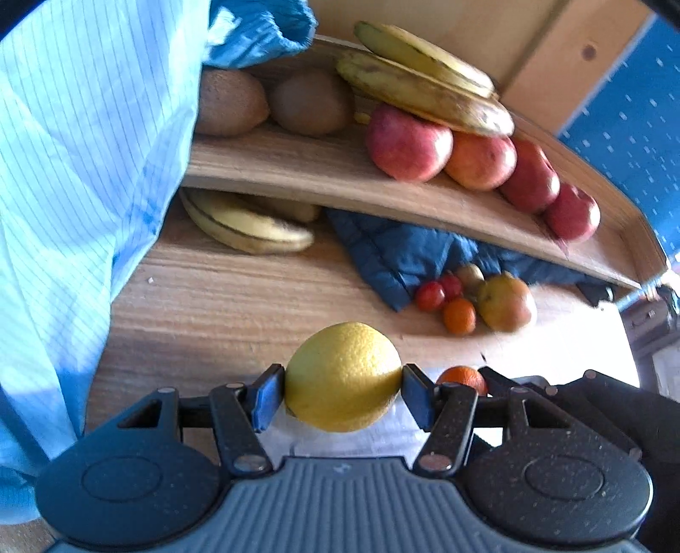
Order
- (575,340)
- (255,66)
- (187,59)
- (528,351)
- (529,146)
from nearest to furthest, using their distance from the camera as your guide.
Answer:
(187,59)
(255,66)
(529,146)
(528,351)
(575,340)

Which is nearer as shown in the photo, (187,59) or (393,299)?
(187,59)

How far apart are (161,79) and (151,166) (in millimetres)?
54

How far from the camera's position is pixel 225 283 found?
0.22 m

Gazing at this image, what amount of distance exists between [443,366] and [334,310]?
0.335 feet

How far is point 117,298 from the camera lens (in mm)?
186

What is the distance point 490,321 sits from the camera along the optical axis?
25.9cm

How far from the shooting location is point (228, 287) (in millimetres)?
221

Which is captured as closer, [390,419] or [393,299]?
[390,419]

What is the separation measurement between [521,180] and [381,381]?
0.24 meters

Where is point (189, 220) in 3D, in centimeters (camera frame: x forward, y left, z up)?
(23.4, 12.6, 5.9)

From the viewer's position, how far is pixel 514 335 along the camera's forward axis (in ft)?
0.95

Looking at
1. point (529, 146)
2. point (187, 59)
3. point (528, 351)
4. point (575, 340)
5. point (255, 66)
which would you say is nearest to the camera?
point (187, 59)

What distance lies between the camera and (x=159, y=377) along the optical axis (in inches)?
6.88

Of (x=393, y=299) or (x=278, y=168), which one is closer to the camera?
(x=278, y=168)

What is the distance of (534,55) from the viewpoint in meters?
0.19

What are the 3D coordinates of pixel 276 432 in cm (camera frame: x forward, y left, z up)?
(18.4, 4.2, -8.9)

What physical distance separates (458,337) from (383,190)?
14.3cm

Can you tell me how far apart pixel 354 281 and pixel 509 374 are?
0.571 feet

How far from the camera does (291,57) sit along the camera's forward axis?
0.18 m

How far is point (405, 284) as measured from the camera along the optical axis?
25.7 cm

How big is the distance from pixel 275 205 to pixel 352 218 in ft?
0.20

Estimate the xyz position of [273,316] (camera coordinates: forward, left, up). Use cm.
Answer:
(22.2, 4.9, -1.7)
